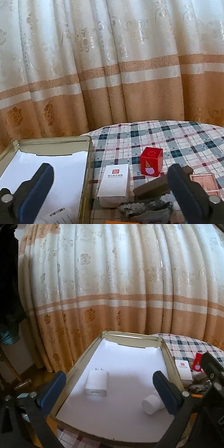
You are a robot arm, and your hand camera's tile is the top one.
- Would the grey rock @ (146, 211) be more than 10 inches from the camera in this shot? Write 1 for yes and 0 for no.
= 0
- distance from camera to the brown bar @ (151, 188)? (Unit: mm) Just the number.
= 200
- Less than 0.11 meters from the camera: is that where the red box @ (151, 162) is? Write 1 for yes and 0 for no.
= 0
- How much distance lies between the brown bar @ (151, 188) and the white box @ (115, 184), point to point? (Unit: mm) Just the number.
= 54
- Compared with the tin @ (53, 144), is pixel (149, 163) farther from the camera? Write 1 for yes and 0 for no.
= 0
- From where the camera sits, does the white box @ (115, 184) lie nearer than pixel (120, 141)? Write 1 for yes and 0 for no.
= 1
